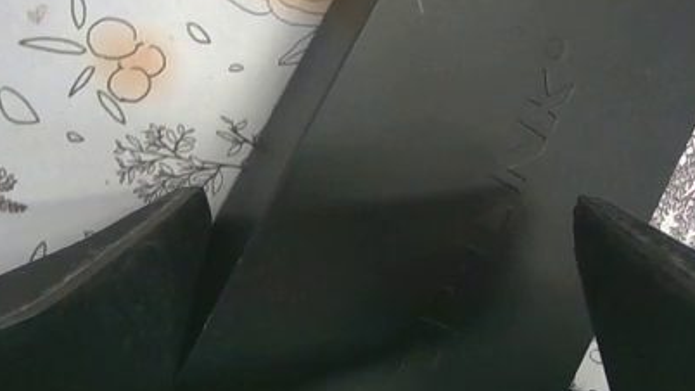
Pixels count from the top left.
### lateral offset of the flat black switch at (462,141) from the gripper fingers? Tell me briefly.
1.6cm to the right, more or less.

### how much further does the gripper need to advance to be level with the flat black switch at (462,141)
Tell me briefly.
About 1.2cm, forward only.

